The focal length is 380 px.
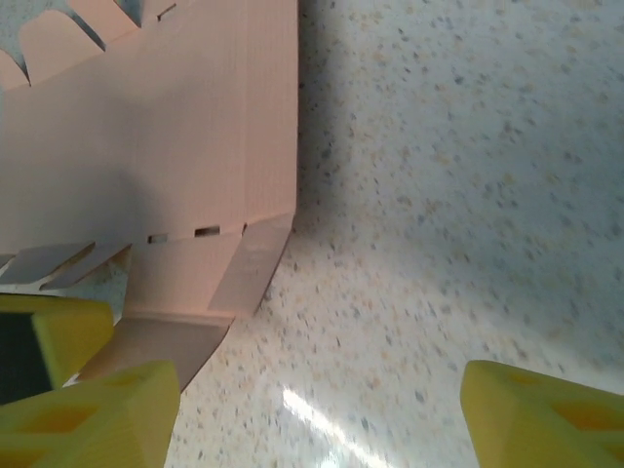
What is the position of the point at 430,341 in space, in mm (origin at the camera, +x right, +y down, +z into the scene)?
(45, 40, 146)

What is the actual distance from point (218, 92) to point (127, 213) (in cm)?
9.9

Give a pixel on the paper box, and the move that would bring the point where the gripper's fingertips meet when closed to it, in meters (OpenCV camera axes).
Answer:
[175,127], offset (-0.084, -0.101, 0.136)

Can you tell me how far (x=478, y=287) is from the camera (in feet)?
0.458

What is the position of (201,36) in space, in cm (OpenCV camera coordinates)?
(-6.7, -12.0, 22.5)

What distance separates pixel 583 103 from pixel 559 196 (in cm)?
3.2

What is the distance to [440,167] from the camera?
151 mm

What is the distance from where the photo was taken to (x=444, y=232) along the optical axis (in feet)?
0.484

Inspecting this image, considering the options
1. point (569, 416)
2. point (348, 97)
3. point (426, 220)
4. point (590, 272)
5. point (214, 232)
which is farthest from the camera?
point (214, 232)

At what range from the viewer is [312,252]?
17.5 cm

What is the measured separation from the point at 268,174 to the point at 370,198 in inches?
2.07

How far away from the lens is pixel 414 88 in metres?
0.159

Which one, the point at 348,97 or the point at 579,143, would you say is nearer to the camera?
the point at 579,143

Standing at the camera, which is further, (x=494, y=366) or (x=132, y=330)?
(x=132, y=330)

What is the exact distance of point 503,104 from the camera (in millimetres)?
141

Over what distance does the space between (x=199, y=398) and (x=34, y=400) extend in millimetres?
141

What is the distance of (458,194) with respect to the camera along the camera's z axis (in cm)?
14.6

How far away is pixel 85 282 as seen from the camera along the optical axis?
26.2 cm
